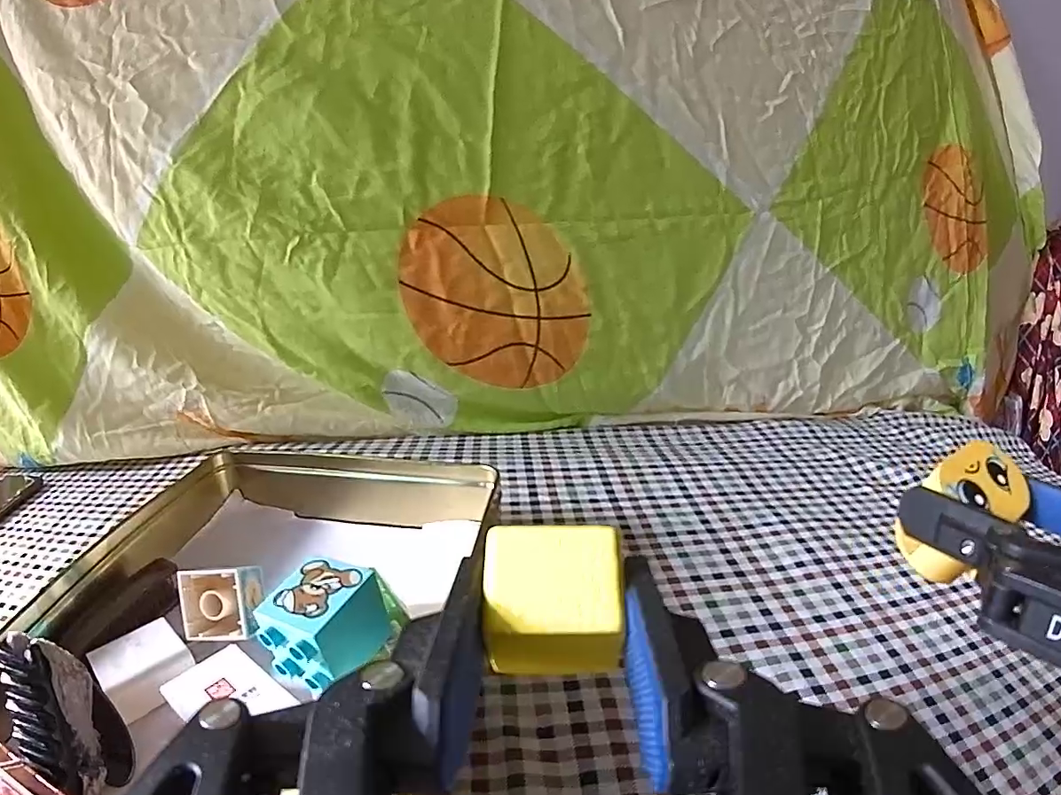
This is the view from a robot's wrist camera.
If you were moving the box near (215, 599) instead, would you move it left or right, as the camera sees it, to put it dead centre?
Right
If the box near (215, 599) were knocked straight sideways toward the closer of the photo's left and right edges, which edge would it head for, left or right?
Left
